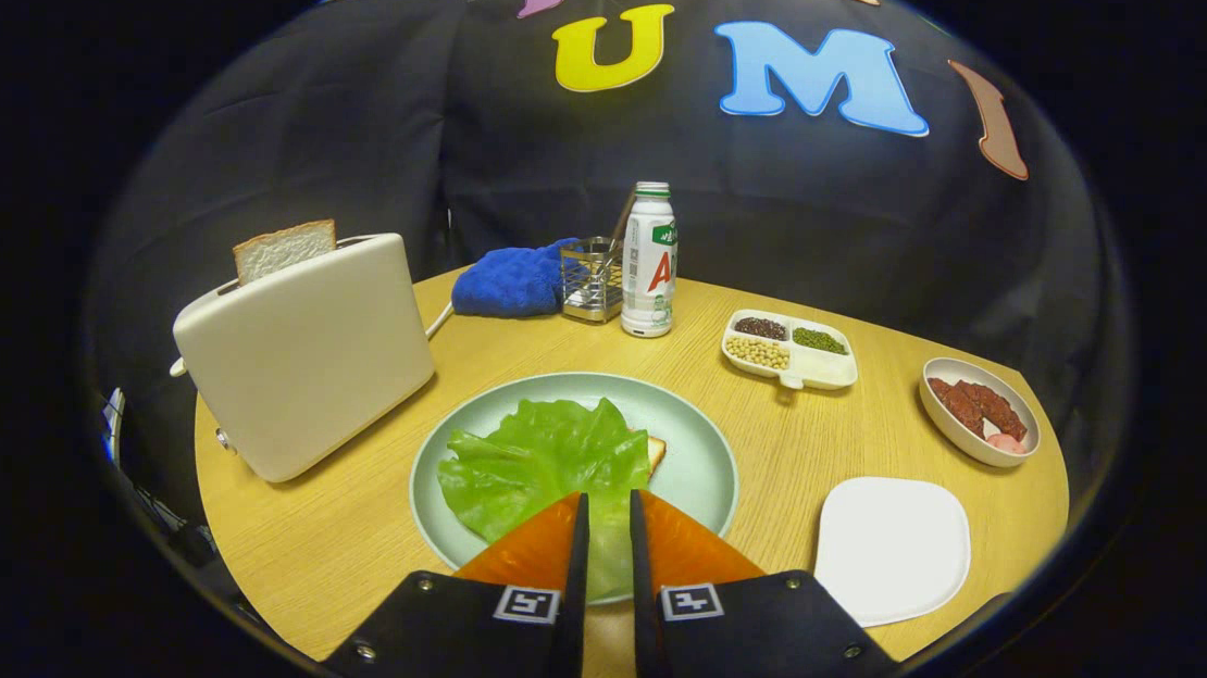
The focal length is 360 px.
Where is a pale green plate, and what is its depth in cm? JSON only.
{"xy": [697, 471], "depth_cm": 22.3}
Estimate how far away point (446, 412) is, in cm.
28.6
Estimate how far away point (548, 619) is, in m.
0.055
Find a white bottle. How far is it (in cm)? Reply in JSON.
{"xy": [649, 240], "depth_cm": 37.4}
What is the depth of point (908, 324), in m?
0.465
